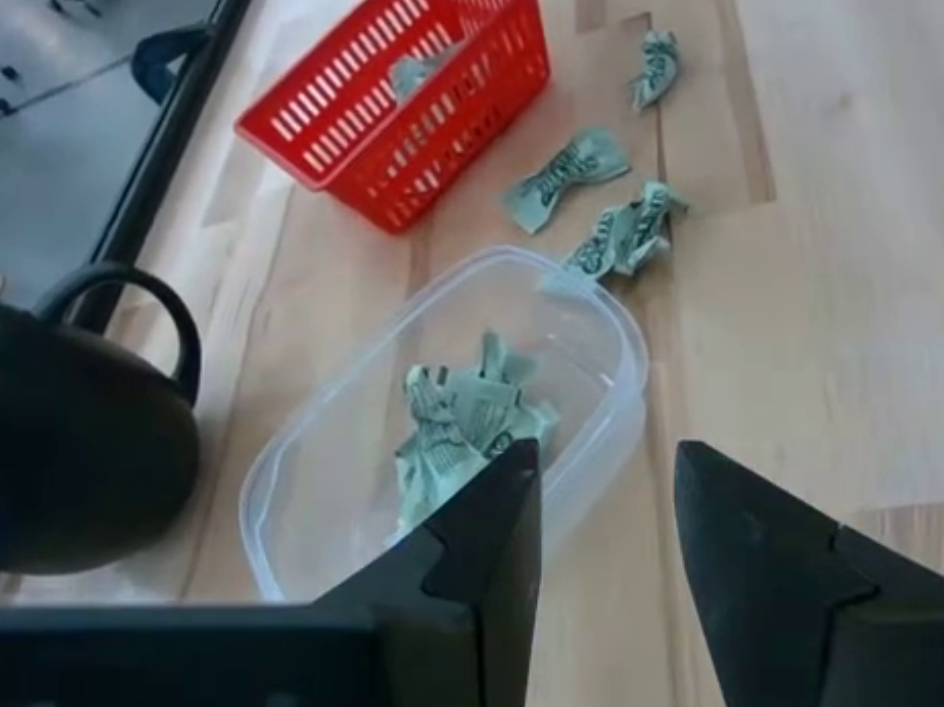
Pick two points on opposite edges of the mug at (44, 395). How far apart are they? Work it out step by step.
True size: about 11.1 cm
Edge pixels: (44, 297), (44, 573)
Size in pixels = 573 - 297 = 276 px
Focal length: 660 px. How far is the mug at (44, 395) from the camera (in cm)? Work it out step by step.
Distance = focal length * true size / size in pixels = 660 * 11.1 / 276 = 26.5 cm
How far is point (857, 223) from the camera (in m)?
0.24
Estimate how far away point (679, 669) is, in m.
0.20
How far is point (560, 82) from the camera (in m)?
0.36
